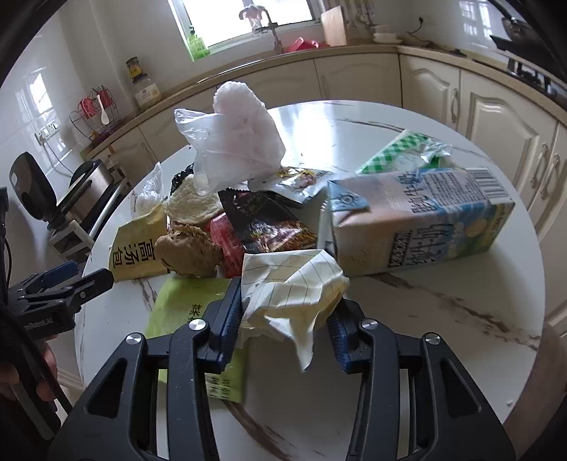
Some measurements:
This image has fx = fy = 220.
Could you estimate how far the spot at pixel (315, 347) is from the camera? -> The spot at pixel (315, 347) appears at a camera distance of 10.6 cm.
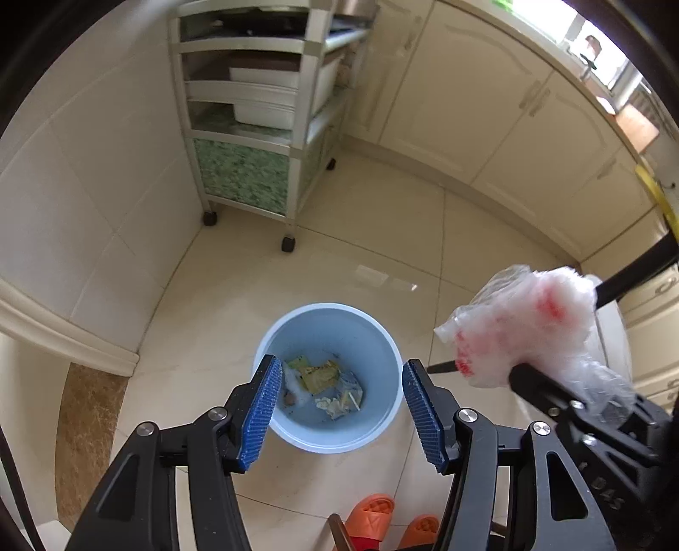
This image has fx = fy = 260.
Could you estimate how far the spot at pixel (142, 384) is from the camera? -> The spot at pixel (142, 384) appears at a camera distance of 58.9 cm.
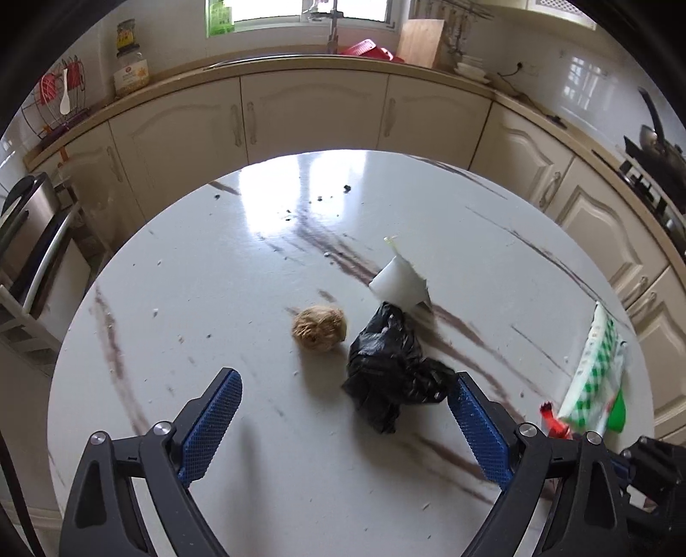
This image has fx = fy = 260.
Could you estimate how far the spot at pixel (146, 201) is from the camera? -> The spot at pixel (146, 201) appears at a camera distance of 65.3 cm.
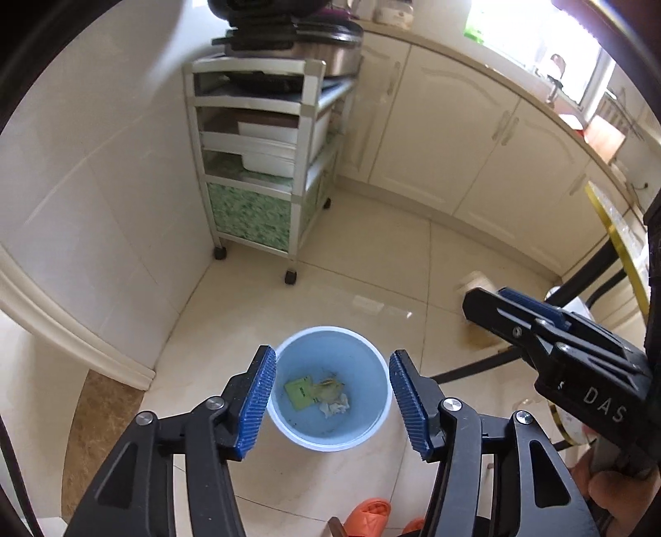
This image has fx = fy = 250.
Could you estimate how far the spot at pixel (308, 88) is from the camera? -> The spot at pixel (308, 88) appears at a camera distance of 37.3 cm.
